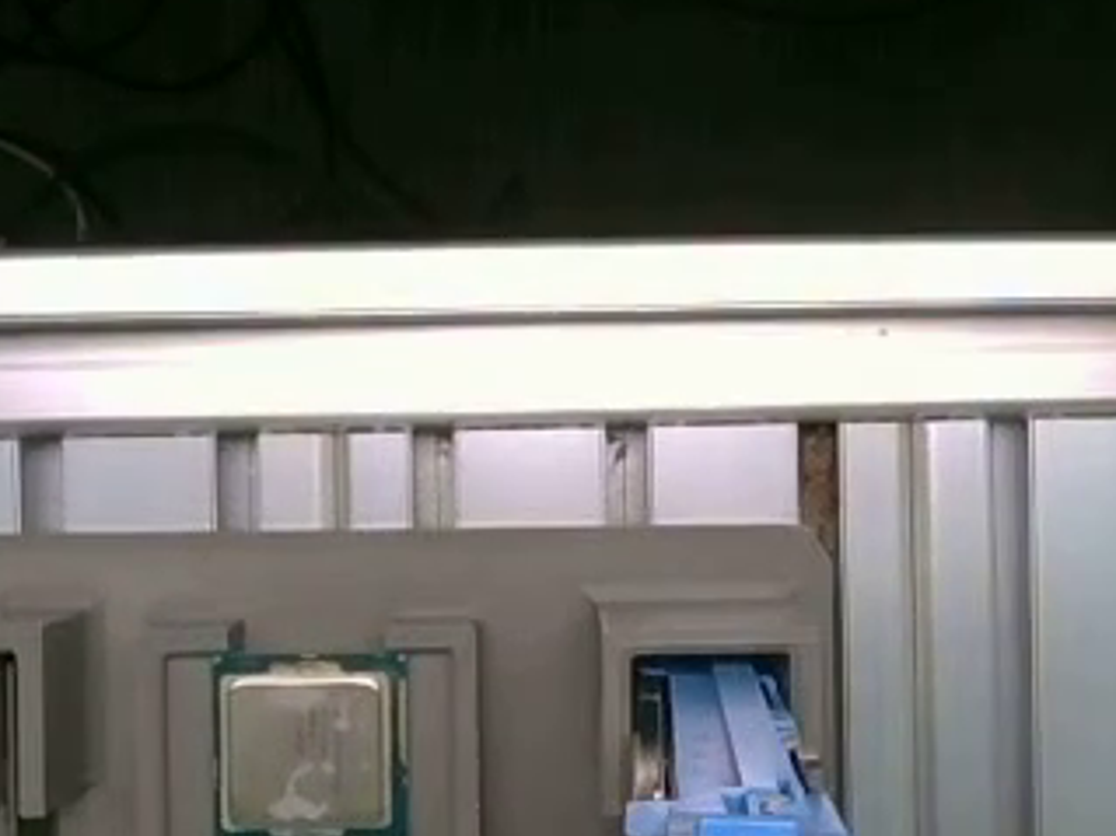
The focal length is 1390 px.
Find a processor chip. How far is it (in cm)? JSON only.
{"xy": [306, 725], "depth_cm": 26.5}
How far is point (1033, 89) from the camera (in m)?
1.132
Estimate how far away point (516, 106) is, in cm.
111.4
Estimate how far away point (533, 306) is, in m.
0.287
